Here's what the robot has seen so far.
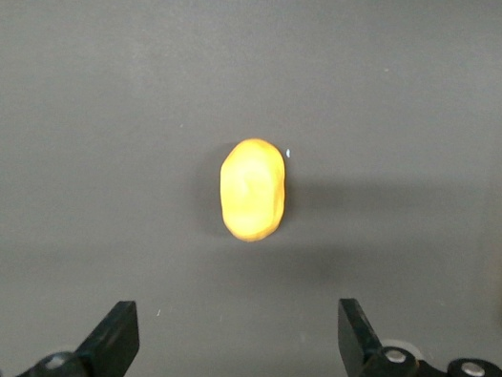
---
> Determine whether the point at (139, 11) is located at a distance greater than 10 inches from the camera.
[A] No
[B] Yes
B
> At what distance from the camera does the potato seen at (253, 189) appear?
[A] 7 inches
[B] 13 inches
B
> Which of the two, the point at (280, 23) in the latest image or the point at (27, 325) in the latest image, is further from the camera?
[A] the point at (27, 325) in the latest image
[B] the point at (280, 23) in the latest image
A
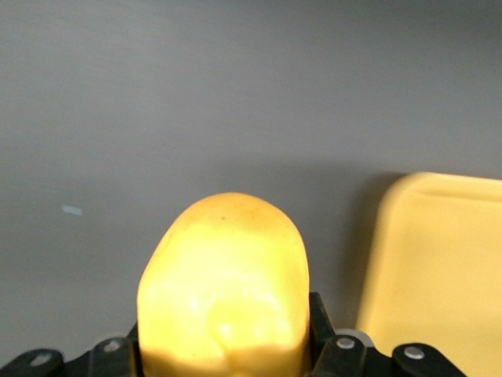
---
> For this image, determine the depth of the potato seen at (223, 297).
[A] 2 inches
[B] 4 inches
B
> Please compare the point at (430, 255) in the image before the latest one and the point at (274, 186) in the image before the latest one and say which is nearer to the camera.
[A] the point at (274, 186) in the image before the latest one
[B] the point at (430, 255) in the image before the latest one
A
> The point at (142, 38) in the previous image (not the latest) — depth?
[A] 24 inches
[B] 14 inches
B
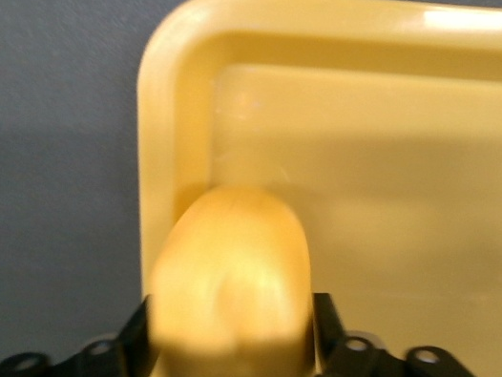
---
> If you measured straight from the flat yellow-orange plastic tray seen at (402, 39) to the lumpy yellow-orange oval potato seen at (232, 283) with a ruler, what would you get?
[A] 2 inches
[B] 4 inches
B
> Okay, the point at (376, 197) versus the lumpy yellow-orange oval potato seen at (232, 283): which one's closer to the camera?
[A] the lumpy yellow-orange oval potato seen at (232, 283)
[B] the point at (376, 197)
A
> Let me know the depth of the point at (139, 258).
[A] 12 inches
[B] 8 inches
B
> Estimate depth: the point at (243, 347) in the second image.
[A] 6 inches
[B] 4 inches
B
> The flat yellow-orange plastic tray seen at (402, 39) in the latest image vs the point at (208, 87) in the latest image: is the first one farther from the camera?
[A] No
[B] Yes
A
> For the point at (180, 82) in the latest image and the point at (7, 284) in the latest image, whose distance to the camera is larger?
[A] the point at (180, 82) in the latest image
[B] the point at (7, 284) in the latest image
B
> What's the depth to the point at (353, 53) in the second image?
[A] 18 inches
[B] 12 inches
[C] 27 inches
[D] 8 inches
B
